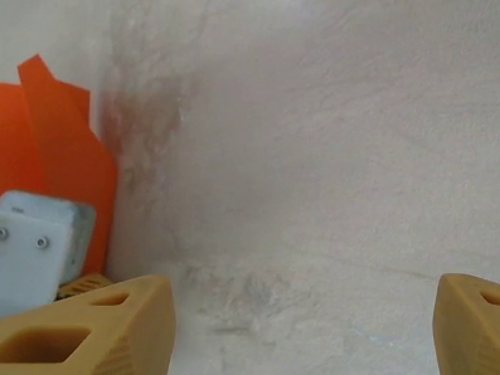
> left/right distance from the fingertips to the orange paper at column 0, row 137
Answer in inches. Roughly is fine. Format: JSON Use signs: + is right.
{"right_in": -8}
> How far must I push the gripper forward so the fingertips line up with the orange paper? Answer in inches. Roughly is fine. Format: JSON
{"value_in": 9}
